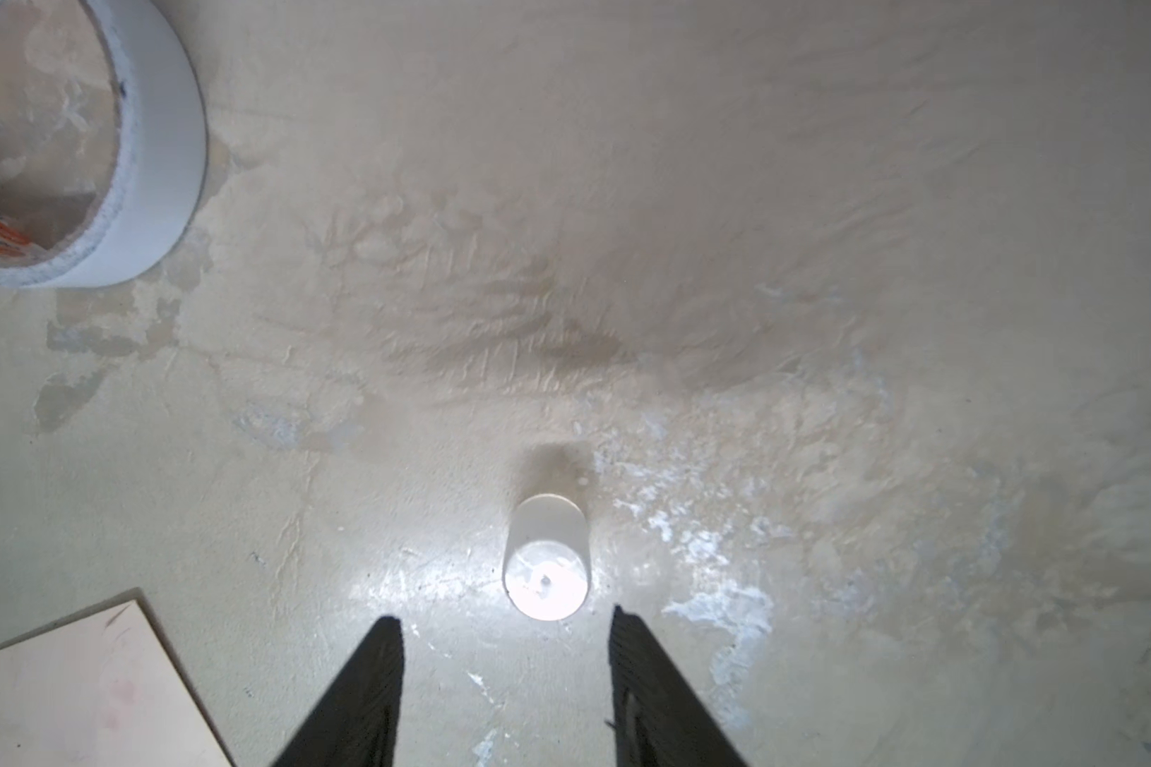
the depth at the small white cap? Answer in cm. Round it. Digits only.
13

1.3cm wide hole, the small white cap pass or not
nope

